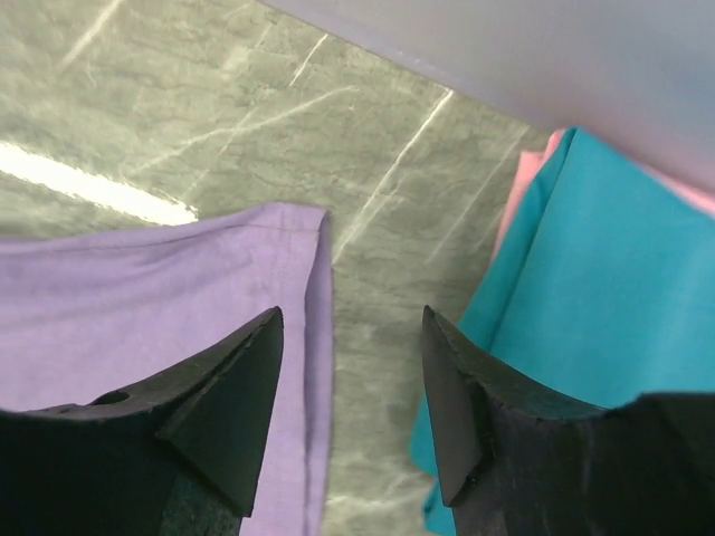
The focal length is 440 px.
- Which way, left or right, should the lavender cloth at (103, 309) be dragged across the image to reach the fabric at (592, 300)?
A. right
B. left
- A
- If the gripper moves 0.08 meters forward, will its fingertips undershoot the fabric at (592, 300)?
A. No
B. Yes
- A
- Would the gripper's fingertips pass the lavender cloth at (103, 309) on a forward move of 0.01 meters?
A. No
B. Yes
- A
